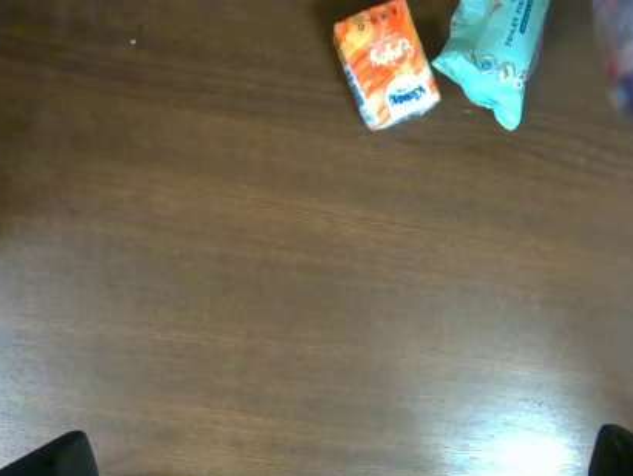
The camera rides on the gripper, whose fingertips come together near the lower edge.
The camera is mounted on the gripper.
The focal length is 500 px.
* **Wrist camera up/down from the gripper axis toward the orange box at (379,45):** Up.
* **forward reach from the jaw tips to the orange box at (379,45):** 0.306 m.
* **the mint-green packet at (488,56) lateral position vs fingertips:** Right by 0.096 m.
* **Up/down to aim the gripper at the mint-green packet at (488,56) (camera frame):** Up.
